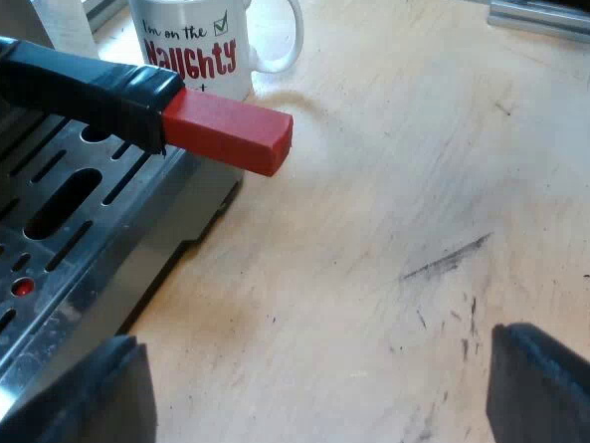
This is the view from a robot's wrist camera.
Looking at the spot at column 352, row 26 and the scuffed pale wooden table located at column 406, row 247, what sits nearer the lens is the scuffed pale wooden table located at column 406, row 247.
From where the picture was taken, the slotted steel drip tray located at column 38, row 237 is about 12.8 inches away.
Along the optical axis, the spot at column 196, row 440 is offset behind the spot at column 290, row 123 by 2.9 inches.
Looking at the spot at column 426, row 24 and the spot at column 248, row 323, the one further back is the spot at column 426, row 24.
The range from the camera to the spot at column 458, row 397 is 12.3 inches.
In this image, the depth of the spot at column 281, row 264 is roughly 14.7 inches.
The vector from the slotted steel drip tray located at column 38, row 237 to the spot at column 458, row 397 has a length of 9.3 inches.
